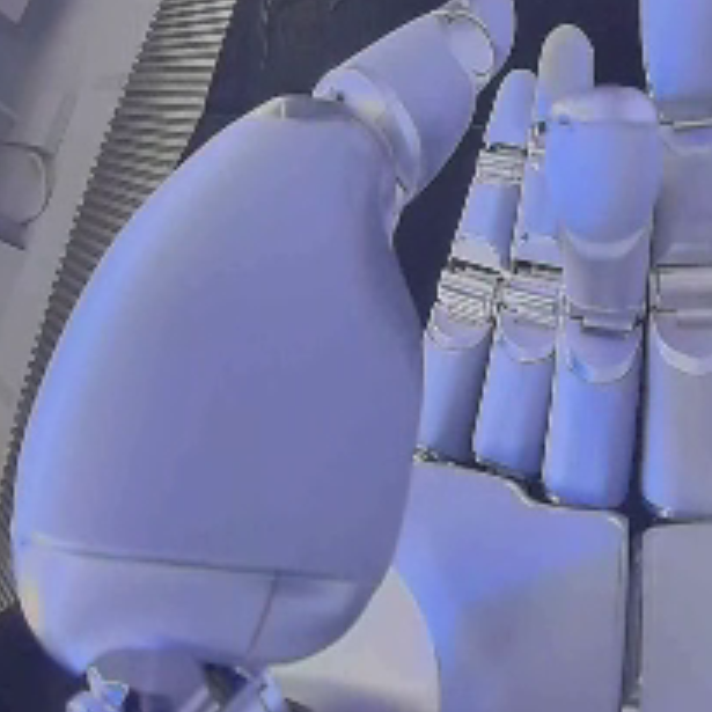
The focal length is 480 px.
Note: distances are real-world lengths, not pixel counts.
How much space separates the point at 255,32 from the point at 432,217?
0.61 meters

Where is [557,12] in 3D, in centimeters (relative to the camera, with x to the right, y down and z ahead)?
(34.4, -44.8, 65.1)

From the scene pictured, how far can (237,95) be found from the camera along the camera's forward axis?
0.97 metres

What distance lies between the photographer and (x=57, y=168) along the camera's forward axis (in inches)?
59.15

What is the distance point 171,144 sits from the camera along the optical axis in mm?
1129

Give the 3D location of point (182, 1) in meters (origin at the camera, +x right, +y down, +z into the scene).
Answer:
(-0.542, -0.818, 1.181)

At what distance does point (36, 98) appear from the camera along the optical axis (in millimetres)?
1419

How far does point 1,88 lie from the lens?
1.34 metres

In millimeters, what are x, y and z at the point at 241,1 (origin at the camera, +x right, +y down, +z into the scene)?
(-298, -686, 1002)

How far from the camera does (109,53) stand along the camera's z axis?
150.8 centimetres

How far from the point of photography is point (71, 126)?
1500 millimetres

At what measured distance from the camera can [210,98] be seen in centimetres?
101.7

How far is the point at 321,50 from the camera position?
34.11 inches
